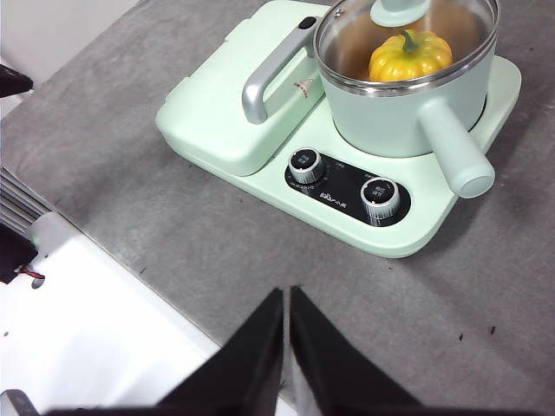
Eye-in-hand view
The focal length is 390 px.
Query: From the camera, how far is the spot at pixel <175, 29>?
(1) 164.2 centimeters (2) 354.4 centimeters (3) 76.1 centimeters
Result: (3)
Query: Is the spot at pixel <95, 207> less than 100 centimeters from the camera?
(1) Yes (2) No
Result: (1)
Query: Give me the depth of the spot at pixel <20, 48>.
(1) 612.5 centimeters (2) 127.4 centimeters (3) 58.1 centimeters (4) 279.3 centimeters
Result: (2)
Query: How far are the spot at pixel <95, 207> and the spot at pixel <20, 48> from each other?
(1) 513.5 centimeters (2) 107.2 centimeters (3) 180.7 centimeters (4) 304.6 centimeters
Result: (2)
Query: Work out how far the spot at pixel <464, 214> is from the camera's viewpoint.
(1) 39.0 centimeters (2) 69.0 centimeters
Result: (1)
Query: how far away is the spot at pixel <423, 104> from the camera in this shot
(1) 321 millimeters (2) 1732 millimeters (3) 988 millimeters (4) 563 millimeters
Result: (1)
